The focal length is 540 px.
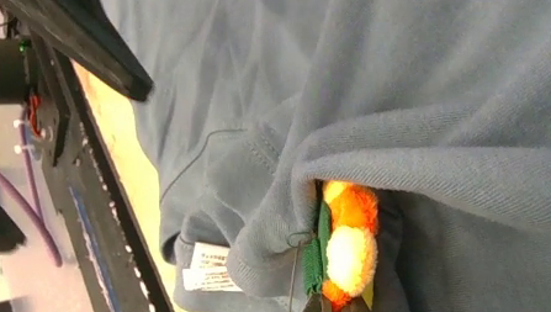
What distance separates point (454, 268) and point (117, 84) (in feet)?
0.34

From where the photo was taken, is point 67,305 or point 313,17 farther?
point 67,305

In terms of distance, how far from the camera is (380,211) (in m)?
0.16

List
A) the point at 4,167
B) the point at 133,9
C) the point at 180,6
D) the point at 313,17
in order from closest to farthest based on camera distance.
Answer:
the point at 313,17 → the point at 180,6 → the point at 133,9 → the point at 4,167

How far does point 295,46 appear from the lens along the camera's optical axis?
20.4 cm

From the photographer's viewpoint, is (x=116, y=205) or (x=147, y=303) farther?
(x=116, y=205)

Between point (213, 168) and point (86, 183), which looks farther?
point (86, 183)

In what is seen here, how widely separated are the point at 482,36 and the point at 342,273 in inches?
2.75

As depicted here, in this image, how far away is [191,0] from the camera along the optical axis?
0.27 metres

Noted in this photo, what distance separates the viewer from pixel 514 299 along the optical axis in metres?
0.13

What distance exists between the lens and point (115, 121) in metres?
0.40

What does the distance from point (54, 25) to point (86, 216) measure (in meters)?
0.37

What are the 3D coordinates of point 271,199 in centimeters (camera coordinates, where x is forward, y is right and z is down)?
(17.7, -0.1, 1.4)

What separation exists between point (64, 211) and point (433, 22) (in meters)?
0.46

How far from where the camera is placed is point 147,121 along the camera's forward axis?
326mm

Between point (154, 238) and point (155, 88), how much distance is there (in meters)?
0.10

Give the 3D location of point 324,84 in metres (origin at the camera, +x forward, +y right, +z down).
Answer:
(0.173, 0.016, -0.023)

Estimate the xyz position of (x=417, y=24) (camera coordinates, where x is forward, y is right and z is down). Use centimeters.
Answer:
(14.9, 4.0, -3.8)

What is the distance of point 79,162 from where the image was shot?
0.47 m

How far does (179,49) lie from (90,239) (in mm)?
238

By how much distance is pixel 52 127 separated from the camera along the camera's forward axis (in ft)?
1.65

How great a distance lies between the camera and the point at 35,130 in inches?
21.10

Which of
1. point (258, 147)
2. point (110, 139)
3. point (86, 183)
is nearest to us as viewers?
point (258, 147)
